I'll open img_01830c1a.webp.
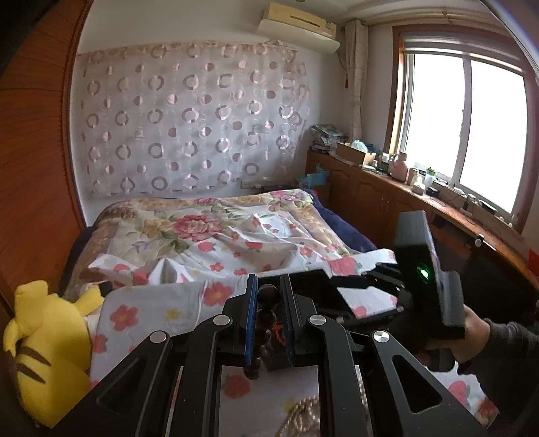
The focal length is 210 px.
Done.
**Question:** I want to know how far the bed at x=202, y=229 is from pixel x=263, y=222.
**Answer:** 33.0 cm

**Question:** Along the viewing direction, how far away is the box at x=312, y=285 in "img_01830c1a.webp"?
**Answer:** 32.9 cm

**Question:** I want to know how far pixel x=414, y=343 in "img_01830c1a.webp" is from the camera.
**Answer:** 12.0 cm

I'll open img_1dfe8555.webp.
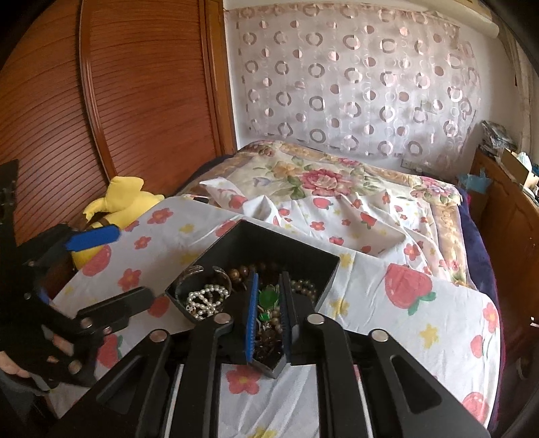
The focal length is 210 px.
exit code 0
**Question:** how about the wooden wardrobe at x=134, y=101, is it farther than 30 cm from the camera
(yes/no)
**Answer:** yes

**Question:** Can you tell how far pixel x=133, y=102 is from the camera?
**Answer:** 61.0 cm

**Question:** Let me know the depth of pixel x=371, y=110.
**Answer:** 141.4 cm

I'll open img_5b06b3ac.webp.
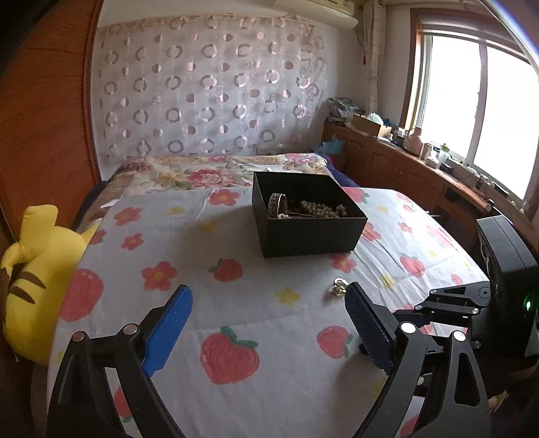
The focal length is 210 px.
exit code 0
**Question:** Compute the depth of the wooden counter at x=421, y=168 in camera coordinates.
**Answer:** 111.0 cm

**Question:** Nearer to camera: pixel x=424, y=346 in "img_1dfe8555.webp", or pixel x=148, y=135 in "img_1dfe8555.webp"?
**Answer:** pixel x=424, y=346 in "img_1dfe8555.webp"

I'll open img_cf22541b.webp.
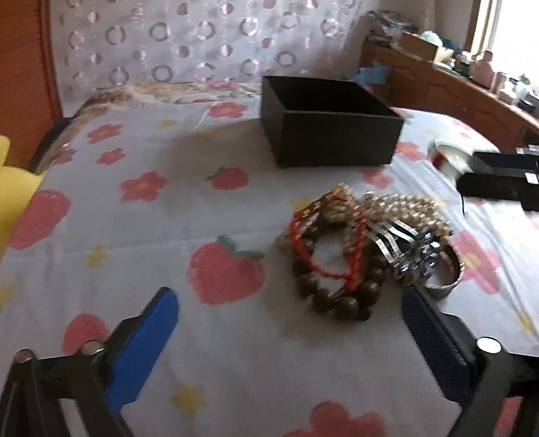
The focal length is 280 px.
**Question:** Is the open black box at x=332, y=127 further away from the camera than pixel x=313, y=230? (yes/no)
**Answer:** yes

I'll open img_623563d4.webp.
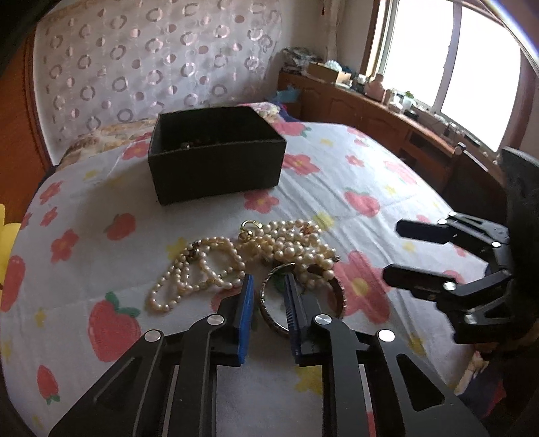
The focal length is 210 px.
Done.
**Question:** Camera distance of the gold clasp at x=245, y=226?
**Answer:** 17.6 cm

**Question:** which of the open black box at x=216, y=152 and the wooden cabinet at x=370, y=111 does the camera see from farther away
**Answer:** the wooden cabinet

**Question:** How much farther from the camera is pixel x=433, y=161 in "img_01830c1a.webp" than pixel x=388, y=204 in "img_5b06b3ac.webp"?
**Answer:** 94.8 cm

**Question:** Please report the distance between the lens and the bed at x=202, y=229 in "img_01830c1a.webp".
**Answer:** 100.2 cm

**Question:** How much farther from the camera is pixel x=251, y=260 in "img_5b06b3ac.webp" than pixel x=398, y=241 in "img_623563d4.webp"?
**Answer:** 4.5 cm

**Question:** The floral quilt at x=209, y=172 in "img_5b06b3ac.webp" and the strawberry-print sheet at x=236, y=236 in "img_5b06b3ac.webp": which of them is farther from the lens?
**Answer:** the floral quilt

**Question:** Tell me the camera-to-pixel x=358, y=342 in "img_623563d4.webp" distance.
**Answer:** 6.6 cm

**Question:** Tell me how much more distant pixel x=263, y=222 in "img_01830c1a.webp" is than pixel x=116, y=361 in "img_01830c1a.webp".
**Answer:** 93.5 cm

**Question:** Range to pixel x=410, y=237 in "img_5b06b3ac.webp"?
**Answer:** 31.3 cm

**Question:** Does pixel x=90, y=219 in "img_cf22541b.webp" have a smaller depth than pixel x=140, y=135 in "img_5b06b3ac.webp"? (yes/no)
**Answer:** yes

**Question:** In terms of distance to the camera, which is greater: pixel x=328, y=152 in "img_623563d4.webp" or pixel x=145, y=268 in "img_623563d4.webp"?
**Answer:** pixel x=328, y=152 in "img_623563d4.webp"

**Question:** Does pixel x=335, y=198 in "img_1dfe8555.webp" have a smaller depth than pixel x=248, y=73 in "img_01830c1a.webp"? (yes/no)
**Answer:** yes

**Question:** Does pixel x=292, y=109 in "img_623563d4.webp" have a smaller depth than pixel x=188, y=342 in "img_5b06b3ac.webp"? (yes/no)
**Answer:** no

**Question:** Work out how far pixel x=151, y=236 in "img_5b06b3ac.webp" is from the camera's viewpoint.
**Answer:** 25.2 cm

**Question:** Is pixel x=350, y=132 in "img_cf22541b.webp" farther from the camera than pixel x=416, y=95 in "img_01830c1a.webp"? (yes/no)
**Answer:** no

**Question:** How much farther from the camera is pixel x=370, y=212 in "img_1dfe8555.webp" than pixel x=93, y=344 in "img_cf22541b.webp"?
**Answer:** 67.0 cm

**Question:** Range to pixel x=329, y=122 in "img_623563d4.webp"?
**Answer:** 149.6 cm

